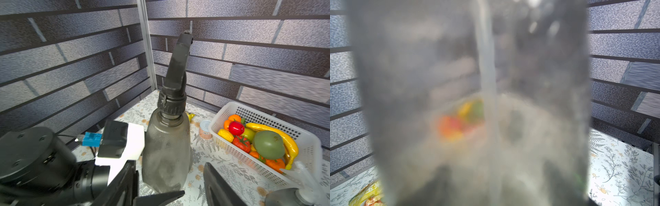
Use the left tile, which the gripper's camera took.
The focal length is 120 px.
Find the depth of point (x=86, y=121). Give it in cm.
Maybe 66.2 centimeters.
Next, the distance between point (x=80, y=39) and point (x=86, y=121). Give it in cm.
It comes to 39.7 centimeters.
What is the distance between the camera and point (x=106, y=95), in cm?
70.7 centimeters, roughly.
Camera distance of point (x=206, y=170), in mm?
It's about 92 millimeters away.
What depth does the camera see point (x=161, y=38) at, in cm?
About 74.1 centimeters.
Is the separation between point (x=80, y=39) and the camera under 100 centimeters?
yes
